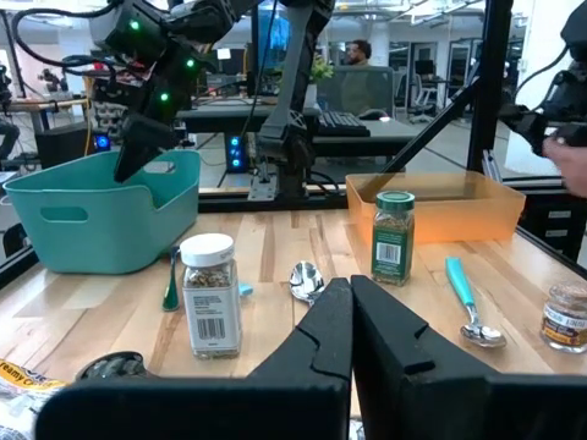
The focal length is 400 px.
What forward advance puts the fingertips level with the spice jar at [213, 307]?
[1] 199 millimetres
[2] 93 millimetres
1
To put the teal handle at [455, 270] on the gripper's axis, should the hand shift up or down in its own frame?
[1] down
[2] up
1
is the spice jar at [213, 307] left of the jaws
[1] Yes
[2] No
1
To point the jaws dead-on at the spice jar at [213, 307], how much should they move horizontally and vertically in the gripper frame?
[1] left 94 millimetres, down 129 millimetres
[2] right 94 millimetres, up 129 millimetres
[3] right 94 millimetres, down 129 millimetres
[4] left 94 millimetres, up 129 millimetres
1
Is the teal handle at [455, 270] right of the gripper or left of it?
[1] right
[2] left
1
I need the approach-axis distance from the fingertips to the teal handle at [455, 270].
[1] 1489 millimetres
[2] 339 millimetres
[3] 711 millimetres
2
